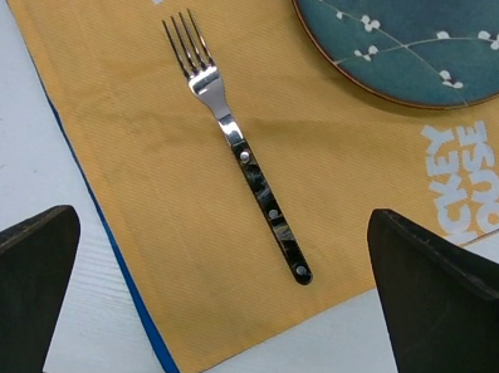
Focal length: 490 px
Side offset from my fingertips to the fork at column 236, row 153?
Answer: Right 0.1 cm.
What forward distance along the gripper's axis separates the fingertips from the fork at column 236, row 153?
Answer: Around 14.7 cm.
